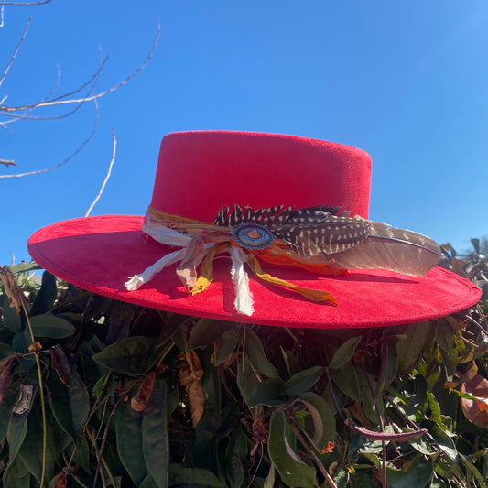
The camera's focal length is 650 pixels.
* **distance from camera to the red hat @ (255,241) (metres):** 0.528
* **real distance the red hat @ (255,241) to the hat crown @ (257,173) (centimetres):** 6.7
